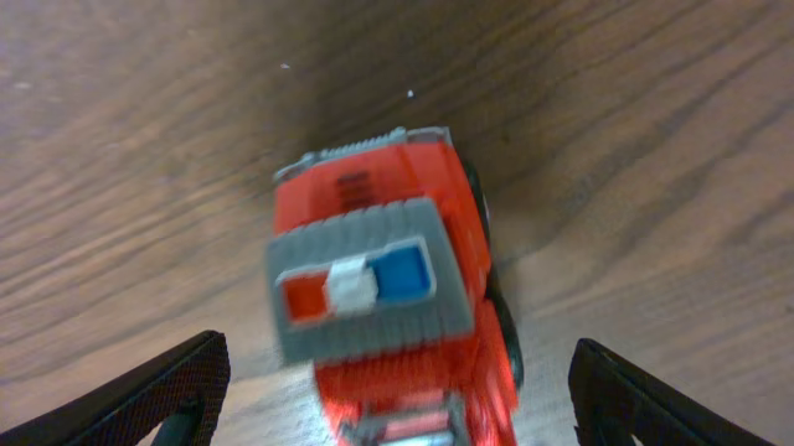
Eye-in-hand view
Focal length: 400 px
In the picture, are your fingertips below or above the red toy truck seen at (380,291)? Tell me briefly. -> The fingertips appear below the red toy truck seen at (380,291) in the picture.
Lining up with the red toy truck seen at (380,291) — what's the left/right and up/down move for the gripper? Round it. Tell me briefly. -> 0 in left and 1 in up should do it.
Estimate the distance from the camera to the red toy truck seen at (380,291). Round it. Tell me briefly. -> It's 3 in away.
